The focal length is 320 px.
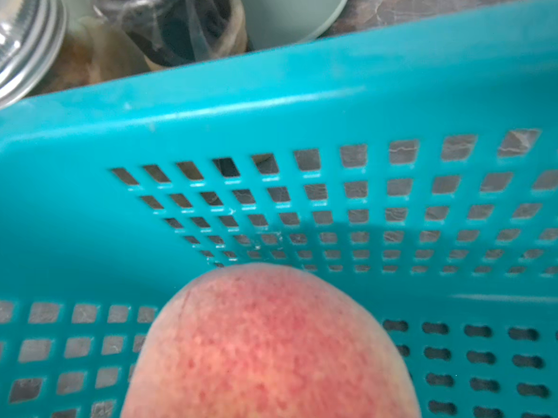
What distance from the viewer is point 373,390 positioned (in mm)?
64

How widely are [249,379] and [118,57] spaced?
0.104 meters

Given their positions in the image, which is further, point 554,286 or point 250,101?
point 554,286

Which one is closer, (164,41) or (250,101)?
(250,101)

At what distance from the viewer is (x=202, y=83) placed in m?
0.068

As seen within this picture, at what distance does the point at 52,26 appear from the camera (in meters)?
0.088

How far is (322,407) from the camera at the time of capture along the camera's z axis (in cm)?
6.0

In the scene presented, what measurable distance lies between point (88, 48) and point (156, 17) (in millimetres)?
30

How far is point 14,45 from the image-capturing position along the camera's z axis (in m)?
0.083

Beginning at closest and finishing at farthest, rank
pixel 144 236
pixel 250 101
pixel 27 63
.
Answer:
pixel 250 101 < pixel 27 63 < pixel 144 236

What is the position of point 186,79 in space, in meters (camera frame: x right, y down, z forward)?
(-0.021, -0.027, 0.069)

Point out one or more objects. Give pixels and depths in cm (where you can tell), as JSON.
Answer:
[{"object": "basket", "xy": [313, 81], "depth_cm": 6.0}, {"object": "pink peach", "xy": [270, 378]}]

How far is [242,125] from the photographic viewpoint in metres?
0.069

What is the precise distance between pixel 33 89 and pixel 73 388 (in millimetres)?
94

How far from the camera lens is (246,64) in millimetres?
66

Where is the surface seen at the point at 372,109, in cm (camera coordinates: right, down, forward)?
(1.8, -1.8, 6.1)

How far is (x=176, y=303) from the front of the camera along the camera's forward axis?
7.7 centimetres

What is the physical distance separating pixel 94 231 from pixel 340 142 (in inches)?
3.55
